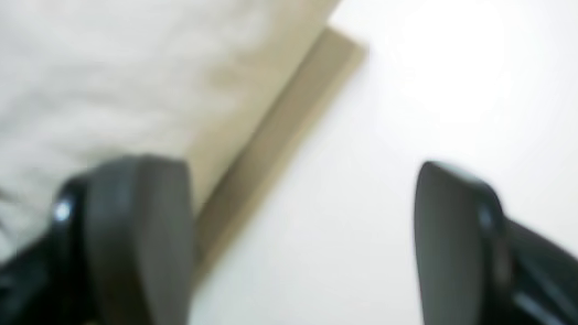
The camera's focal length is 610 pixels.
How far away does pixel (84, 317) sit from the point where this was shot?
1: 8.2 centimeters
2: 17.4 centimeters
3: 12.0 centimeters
1
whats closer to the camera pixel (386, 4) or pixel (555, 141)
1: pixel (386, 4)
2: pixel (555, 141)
2
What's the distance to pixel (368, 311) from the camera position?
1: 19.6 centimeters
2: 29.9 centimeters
1
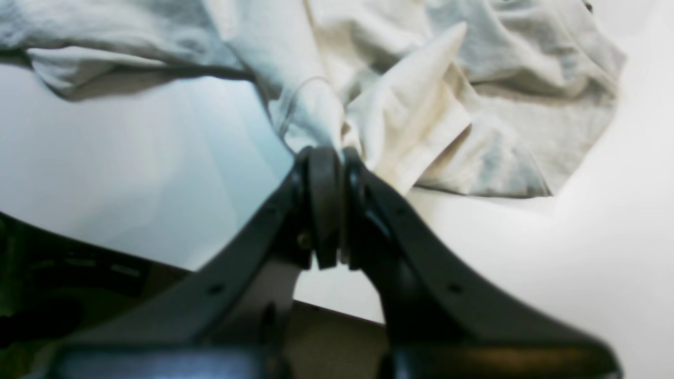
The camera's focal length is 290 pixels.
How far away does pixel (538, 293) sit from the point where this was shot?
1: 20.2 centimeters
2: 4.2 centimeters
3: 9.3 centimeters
1
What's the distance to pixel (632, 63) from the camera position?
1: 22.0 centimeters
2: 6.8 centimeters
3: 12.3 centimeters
1
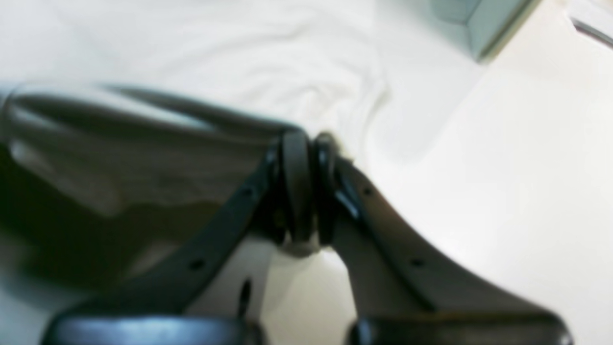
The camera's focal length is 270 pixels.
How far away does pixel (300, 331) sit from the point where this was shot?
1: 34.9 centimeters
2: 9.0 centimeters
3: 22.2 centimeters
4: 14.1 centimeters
3
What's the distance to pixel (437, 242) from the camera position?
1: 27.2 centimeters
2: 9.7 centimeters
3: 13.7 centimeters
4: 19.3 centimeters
1
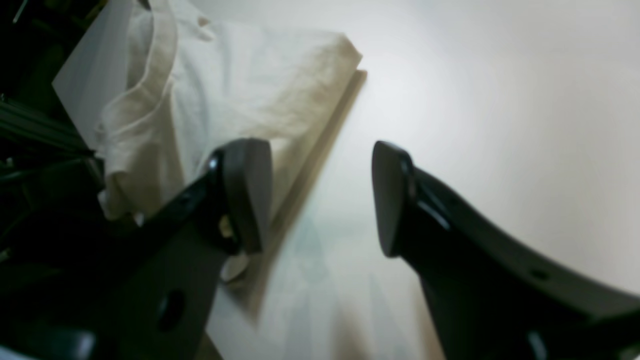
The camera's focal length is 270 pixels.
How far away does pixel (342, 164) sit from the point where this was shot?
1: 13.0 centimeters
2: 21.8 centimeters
2
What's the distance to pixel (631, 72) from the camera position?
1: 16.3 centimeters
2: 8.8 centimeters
1
